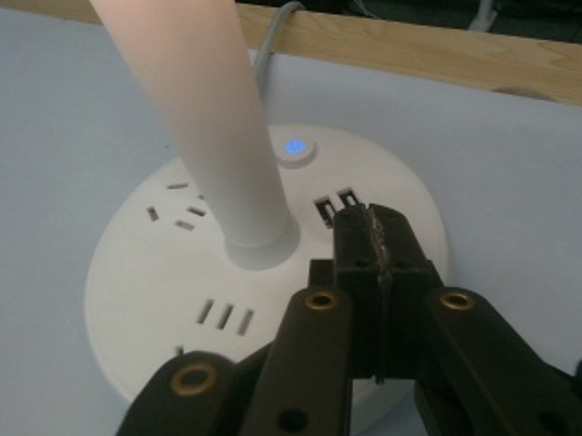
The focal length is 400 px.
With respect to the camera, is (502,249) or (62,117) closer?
(502,249)

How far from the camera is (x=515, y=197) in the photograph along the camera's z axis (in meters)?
0.156

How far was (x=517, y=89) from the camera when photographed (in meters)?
0.233

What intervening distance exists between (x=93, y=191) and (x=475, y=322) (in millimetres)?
188

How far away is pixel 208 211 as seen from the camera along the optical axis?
0.138m

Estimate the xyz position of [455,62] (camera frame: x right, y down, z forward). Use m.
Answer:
(0.113, -0.106, 0.260)

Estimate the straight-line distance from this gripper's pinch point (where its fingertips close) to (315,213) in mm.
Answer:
23

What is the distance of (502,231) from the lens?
5.80 inches

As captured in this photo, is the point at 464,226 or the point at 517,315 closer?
the point at 517,315

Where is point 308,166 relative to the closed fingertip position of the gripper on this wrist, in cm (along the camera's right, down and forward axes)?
(-1.3, -2.5, 3.3)

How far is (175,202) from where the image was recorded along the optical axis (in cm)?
14.3

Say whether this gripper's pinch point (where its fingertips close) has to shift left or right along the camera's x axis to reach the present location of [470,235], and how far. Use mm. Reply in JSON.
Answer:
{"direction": "right", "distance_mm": 51}

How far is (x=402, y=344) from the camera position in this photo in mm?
75

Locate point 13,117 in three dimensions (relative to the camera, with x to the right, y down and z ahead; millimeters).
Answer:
(-168, -61, 255)

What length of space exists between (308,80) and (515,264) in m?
0.154

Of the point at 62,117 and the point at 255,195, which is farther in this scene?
the point at 62,117

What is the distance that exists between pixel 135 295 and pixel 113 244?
2.3 centimetres

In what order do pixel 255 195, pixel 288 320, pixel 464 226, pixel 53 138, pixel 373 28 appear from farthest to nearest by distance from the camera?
1. pixel 373 28
2. pixel 53 138
3. pixel 464 226
4. pixel 255 195
5. pixel 288 320

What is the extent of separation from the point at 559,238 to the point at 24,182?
249mm

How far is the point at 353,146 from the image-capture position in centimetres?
14.8

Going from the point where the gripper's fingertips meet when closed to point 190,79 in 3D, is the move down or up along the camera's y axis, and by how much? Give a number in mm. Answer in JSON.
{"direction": "up", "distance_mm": 31}

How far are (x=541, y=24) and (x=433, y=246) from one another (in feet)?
5.821

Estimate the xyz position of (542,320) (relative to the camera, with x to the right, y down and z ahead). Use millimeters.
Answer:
(83, 34, 123)

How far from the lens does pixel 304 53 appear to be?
0.296 m

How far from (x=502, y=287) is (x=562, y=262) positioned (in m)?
0.026

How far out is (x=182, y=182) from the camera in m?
0.149

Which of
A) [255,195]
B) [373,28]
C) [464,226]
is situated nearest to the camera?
[255,195]
